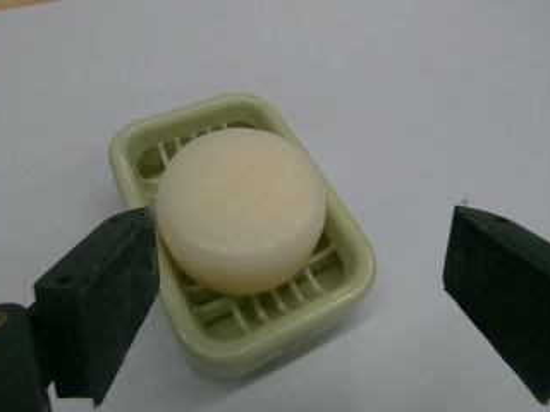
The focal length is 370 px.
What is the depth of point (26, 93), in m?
0.228
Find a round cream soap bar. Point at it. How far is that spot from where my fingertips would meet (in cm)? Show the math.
Where the fingertips would meet: at (293, 231), depth ~ 11.4 cm
Round cream soap bar: at (241, 210), depth ~ 13.4 cm
Ahead = object depth - fingertip depth = 13.4 - 11.4 = 2.0 cm
Right of the fingertips ~ -1.7 cm
Down from the fingertips ~ -0.6 cm
Straight-line distance = sqrt(ahead**2 + right**2 + down**2) = sqrt(2.0**2 + (-1.7)**2 + (-0.6)**2) = 2.7 cm
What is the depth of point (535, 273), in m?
0.070
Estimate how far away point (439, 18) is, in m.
0.299
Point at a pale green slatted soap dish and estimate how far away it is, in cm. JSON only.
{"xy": [353, 278], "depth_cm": 14.6}
